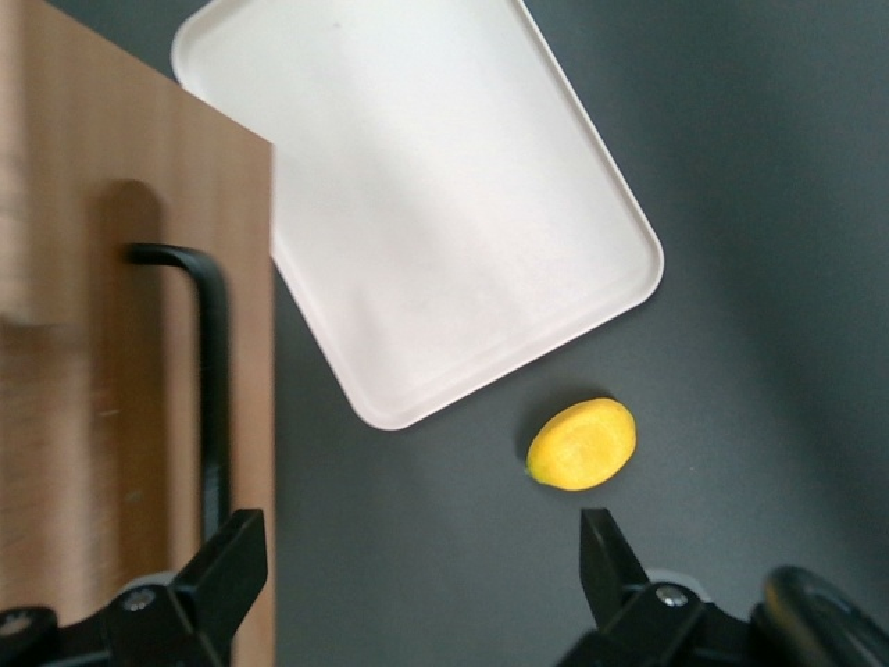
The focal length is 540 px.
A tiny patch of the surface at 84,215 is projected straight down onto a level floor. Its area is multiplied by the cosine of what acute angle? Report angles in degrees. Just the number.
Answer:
89
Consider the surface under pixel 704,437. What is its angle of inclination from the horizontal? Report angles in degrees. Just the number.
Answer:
0
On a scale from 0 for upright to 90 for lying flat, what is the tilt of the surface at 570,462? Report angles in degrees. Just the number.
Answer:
86
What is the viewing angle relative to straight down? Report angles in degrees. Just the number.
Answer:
11
